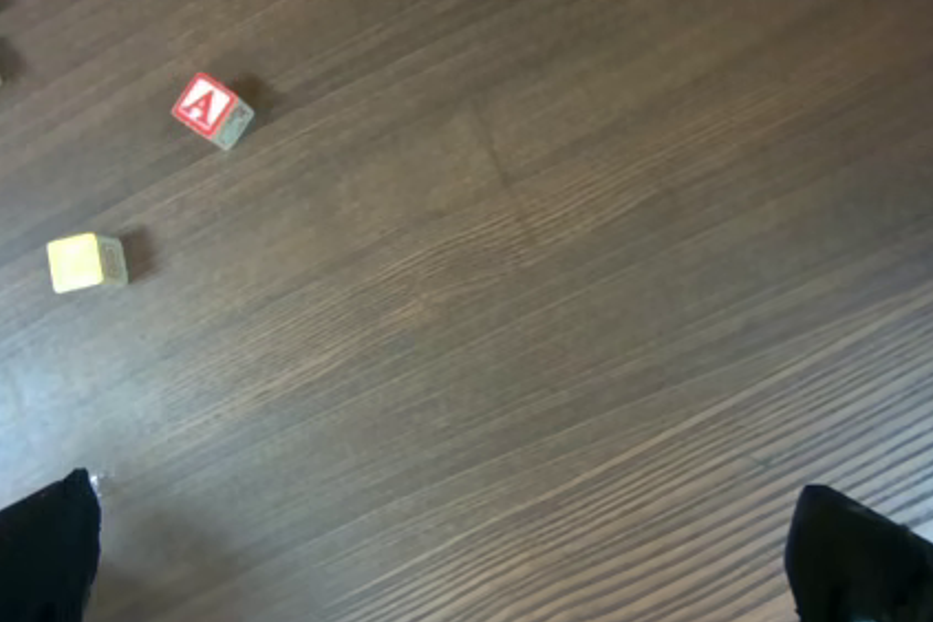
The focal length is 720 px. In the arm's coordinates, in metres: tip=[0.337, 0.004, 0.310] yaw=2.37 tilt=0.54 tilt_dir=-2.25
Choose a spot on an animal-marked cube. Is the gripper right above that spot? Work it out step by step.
Animal-marked cube: pixel (212, 111)
Where the gripper would land: (478, 379)
Gap right in the picture ≈ -0.153 m
Gap up in the picture ≈ 0.153 m
Picture right, in the arm's axes = (cos(yaw), sin(yaw)) = (cos(2.37), sin(2.37)) = (-0.717, 0.697)
Picture up, in the arm's axes = (-sin(yaw), cos(yaw)) = (-0.697, -0.717)
Move = gap right · picture right + gap up · picture up = -0.153 · (-0.717, 0.697) + 0.153 · (-0.697, -0.717) = (0.003, -0.216) m
Target = tip + move = (0.337, 0.004) + (0.003, -0.216) = (0.340, -0.212) m
Distance to move = √(0.003² + (-0.216)²) = 0.216 m
Lined up (within 0.02 m)? 0.216 ≥ 0.02, so no
